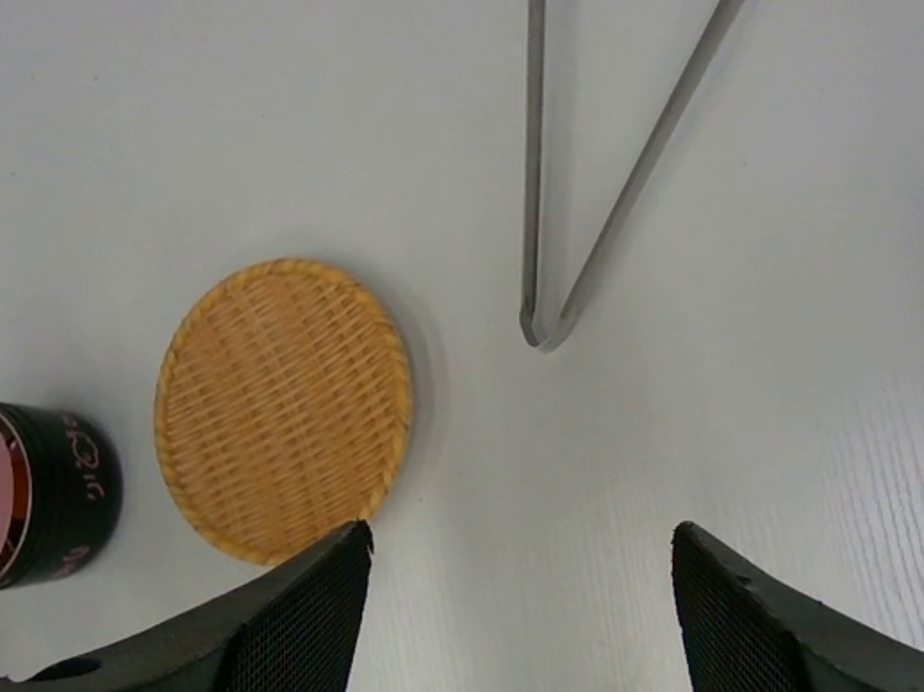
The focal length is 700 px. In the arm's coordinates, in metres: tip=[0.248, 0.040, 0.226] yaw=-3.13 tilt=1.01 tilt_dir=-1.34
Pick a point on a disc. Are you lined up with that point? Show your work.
Disc: at (286, 407)
Going straight down, the gripper lands at: (658, 515)
Gap right in the image ≈ -0.217 m
Gap up in the image ≈ 0.062 m
Image right, in the arm's axes = (cos(yaw), sin(yaw)) = (cos(-3.13), sin(-3.13)) = (-1.000, -0.012)
Image up, in the arm's axes = (-sin(yaw), cos(yaw)) = (0.012, -1.000)
Move = gap right · image right + gap up · image up = -0.217 · (-1.000, -0.012) + 0.062 · (0.012, -1.000) = (0.218, -0.059) m
Goal = tip + move = (0.248, 0.040) + (0.218, -0.059) = (0.466, -0.019) m
Distance to move = √(0.218² + (-0.059)²) = 0.226 m
Lined up (within 0.02 m)? 0.226 ≥ 0.02, so no
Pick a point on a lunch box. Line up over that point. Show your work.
Lunch box: at (34, 502)
Going straight down, the gripper lands at: (658, 515)
Gap right in the image ≈ -0.351 m
Gap up in the image ≈ 0.005 m
Image right, in the arm's axes = (cos(yaw), sin(yaw)) = (cos(-3.13), sin(-3.13)) = (-1.000, -0.012)
Image up, in the arm's axes = (-sin(yaw), cos(yaw)) = (0.012, -1.000)
Move = gap right · image right + gap up · image up = -0.351 · (-1.000, -0.012) + 0.005 · (0.012, -1.000) = (0.351, -0.001) m
Goal = tip + move = (0.248, 0.040) + (0.351, -0.001) = (0.599, 0.039) m
Distance to move = √(0.351² + (-0.001)²) = 0.351 m
Already lined up (within 0.02 m)? 0.351 ≥ 0.02, so no
